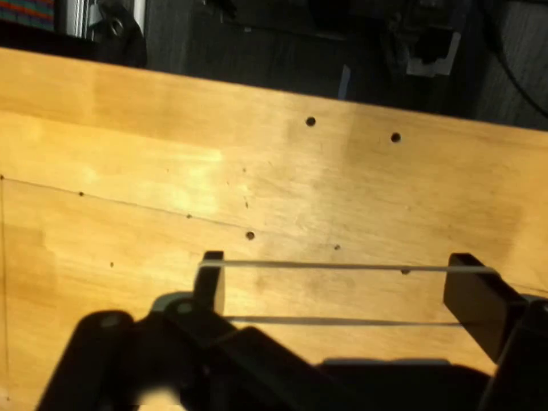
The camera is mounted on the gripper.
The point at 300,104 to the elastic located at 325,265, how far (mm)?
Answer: 164 millimetres
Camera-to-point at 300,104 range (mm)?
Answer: 400 millimetres
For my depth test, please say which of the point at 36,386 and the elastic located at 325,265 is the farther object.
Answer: the point at 36,386
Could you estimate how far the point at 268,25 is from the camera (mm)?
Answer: 1304 millimetres
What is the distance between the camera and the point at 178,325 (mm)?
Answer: 107 millimetres
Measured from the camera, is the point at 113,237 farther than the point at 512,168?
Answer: yes
